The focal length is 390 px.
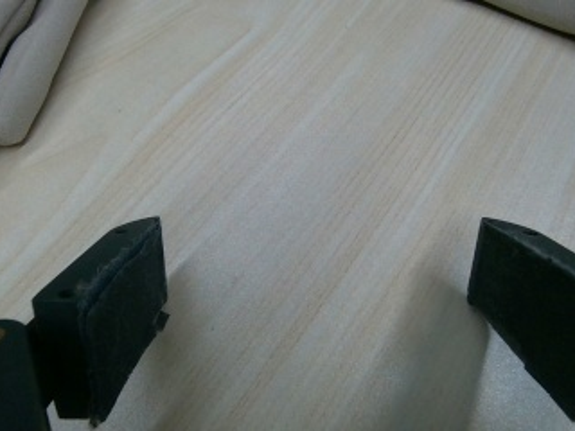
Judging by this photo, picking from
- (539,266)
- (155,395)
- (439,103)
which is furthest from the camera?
(439,103)

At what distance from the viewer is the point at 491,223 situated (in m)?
0.085

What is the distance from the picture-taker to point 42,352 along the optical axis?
0.060 metres

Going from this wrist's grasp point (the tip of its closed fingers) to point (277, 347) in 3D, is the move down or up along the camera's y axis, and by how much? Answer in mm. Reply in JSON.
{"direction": "down", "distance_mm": 26}

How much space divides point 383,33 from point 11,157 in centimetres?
14.2

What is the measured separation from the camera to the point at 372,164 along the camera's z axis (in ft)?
0.410

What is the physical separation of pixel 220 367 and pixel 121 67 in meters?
0.114

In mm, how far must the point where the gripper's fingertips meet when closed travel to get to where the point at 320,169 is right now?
24

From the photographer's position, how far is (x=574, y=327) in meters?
0.065

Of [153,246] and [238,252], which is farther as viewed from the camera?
[238,252]

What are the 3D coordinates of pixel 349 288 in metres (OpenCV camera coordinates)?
(0.017, 0.020, 0.106)

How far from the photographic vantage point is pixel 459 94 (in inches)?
5.50

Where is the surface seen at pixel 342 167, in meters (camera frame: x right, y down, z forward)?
(0.017, -0.015, 0.125)

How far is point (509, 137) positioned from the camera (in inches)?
5.14

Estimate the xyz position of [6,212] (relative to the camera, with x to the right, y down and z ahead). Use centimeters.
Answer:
(-8.4, -0.1, 11.6)

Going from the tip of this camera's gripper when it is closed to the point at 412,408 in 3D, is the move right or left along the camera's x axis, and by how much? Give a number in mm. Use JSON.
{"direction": "right", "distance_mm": 21}

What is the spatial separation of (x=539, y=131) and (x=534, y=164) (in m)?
0.014

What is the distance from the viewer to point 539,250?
7.2cm

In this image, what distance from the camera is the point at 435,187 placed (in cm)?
12.1

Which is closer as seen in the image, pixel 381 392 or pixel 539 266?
pixel 539 266

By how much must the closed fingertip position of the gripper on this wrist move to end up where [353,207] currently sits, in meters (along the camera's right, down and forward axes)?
(0.011, -0.010, 0.004)

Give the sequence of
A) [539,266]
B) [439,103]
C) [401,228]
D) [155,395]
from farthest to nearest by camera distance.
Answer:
1. [439,103]
2. [401,228]
3. [155,395]
4. [539,266]

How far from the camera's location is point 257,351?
0.322ft

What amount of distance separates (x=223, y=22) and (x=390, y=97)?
0.245ft

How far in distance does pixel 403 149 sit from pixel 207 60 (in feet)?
0.262

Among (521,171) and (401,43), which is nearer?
(521,171)
